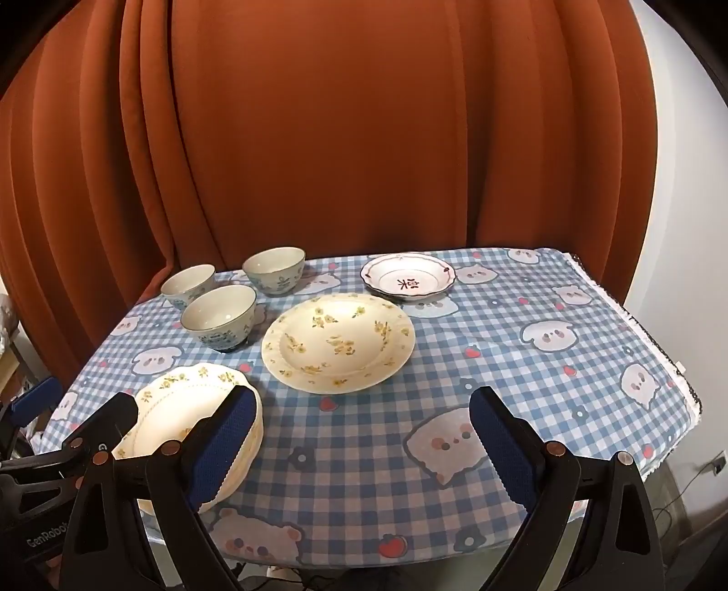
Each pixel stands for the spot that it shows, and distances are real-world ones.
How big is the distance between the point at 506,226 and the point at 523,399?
0.487 meters

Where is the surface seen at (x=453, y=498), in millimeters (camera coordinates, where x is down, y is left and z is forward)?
(176, -86, 210)

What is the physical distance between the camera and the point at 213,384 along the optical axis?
31.9cm

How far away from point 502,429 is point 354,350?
31.1cm

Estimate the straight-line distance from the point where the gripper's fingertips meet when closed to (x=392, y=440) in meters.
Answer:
0.177

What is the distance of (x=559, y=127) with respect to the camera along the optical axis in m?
0.448

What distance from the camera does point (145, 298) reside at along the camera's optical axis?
0.570 metres

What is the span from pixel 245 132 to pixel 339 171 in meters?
0.221

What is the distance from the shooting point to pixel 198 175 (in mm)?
496

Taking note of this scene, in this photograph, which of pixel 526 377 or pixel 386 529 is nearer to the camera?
pixel 386 529

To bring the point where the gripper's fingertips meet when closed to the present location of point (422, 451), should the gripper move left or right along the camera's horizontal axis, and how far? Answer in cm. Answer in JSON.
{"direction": "right", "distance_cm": 6.1}

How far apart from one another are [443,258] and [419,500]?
515 mm

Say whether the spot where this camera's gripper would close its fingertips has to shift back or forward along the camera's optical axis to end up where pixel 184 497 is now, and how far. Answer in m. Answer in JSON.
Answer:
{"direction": "back", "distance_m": 0.082}

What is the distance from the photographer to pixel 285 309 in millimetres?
494

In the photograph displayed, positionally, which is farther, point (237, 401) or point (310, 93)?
point (310, 93)

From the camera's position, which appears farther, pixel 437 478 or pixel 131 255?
pixel 131 255

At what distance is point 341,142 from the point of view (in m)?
0.491

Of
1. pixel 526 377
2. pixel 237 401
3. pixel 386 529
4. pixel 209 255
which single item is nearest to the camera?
pixel 237 401

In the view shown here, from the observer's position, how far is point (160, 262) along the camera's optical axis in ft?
2.156

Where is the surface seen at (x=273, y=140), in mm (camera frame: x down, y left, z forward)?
(-351, 181, 478)

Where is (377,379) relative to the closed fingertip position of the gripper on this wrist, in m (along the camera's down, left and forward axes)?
(0.038, -0.017, 0.173)

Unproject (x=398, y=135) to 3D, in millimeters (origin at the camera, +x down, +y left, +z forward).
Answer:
(-357, -75, 483)

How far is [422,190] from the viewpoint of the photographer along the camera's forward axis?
0.559m

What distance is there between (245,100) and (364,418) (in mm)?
612

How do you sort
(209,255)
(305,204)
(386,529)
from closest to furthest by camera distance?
(386,529) < (305,204) < (209,255)

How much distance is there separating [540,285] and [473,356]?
0.969ft

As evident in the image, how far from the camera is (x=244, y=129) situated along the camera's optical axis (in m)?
0.453
